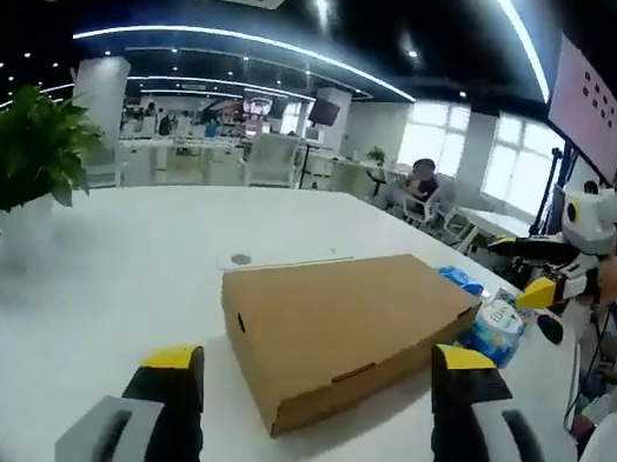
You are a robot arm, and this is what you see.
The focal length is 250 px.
Determine whether the white table near (x=123, y=272) is positioned at a distance of less than 0.15 meters from the camera. Format: JSON -> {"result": false}
Estimate the distance that separates the closed brown cardboard shoe box near (x=346, y=333) and the white table near (x=123, y=272). Answer in metres. Format: JSON -> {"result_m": 0.38}
Tell me the distance from the viewpoint to the closed brown cardboard shoe box near (x=346, y=333). Answer in metres. Format: JSON -> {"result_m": 0.20}
Which sits closer to the camera, the point at (x=453, y=112) or the point at (x=373, y=263), in this frame? Format: JSON -> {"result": "point at (x=373, y=263)"}
